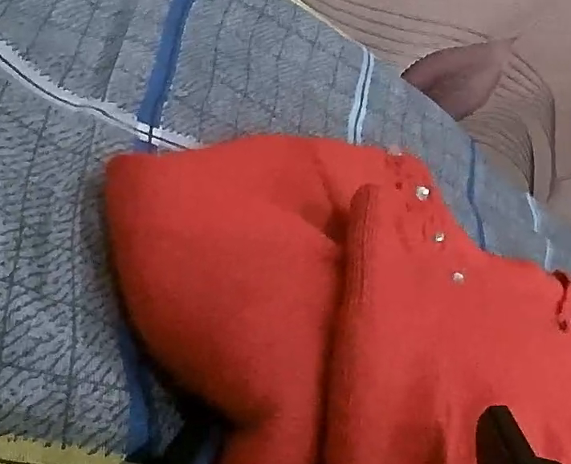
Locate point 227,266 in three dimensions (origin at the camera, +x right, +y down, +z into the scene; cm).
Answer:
(-1.3, 0.8, 11.4)

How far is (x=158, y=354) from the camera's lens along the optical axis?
0.353ft

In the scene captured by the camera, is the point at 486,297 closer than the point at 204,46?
No

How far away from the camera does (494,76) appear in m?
0.289

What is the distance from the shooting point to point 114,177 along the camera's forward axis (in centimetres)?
11.9

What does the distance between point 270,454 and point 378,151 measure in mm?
172

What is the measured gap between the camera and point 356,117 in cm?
24.2

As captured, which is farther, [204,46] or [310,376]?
[204,46]

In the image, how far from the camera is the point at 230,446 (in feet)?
0.320

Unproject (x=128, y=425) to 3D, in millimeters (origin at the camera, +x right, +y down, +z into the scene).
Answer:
(-36, 42, 102)

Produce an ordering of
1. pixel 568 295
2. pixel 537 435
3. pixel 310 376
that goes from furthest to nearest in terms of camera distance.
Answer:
pixel 568 295 > pixel 537 435 > pixel 310 376

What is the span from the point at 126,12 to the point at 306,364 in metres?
0.147

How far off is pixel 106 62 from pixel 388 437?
14.8 centimetres

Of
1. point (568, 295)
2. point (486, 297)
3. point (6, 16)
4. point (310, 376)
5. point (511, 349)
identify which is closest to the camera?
point (310, 376)

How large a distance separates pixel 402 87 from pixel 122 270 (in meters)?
0.217

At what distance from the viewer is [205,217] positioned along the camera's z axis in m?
0.121

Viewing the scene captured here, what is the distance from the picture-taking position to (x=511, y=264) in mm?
282

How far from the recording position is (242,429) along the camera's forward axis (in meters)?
0.099

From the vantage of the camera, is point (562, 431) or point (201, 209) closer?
point (201, 209)

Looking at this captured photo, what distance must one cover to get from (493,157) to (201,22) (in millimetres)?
243

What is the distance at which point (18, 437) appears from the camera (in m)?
0.085

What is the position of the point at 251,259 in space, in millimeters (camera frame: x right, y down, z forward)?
(-8, 7, 119)
